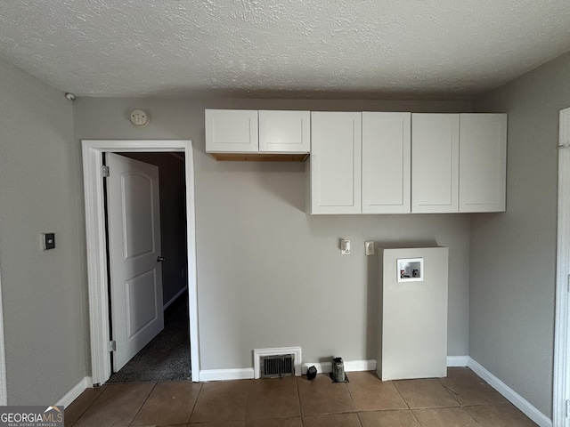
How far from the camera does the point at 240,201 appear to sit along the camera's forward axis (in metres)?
2.05

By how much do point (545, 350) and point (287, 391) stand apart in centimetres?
181

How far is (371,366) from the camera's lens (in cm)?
216

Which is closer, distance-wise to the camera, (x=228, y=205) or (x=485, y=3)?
(x=485, y=3)

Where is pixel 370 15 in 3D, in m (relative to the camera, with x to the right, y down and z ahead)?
(0.40, -0.93, 1.13)

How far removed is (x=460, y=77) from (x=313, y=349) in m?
2.43

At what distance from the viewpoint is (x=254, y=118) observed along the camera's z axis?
5.57 ft

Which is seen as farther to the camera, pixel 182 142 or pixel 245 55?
pixel 182 142

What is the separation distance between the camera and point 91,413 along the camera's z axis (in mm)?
1762

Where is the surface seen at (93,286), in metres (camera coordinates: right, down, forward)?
(-1.59, 0.60, 2.01)

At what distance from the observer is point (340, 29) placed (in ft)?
4.01

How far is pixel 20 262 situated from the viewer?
1.52 meters

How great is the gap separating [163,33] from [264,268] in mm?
1698

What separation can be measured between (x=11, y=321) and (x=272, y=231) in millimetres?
1735

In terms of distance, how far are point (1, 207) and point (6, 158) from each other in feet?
0.98

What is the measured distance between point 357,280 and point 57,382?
7.91 ft

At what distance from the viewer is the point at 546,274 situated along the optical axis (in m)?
1.57

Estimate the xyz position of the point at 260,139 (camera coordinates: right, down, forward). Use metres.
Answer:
(-0.17, -0.53, 1.71)

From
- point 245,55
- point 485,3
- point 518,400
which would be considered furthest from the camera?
point 518,400

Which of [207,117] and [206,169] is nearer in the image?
[207,117]

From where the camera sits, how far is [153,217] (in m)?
2.75

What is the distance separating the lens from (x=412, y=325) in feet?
6.69

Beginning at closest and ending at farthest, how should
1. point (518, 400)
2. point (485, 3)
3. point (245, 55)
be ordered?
point (485, 3) → point (245, 55) → point (518, 400)
